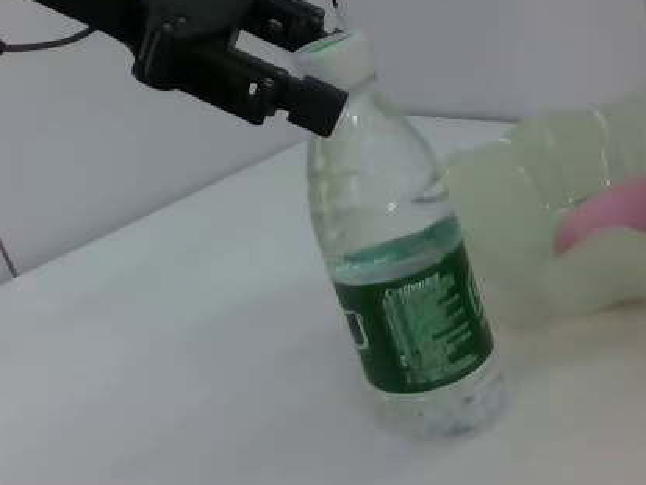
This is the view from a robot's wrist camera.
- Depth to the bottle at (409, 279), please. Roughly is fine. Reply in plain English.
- The depth of the bottle at (409, 279) is 39 cm.
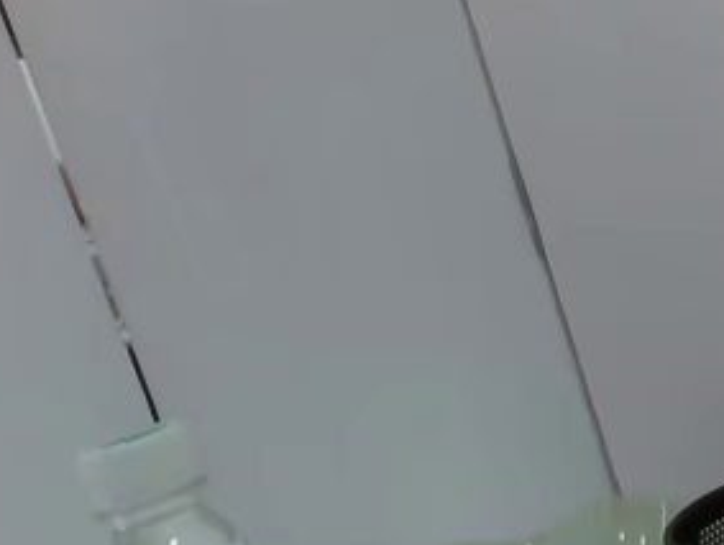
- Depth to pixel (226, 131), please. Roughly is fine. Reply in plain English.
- The depth of pixel (226, 131) is 89 cm.
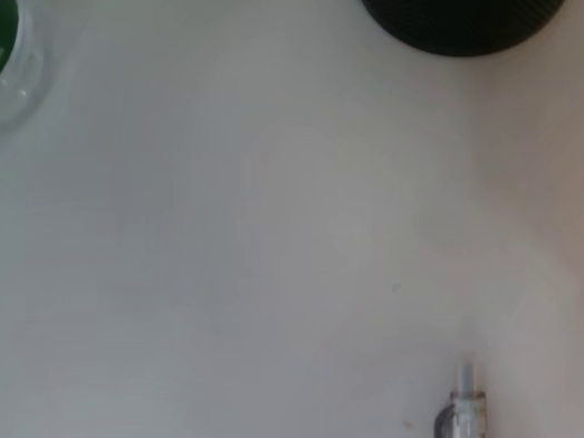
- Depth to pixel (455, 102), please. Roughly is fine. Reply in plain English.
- The depth of pixel (455, 102) is 23 cm.
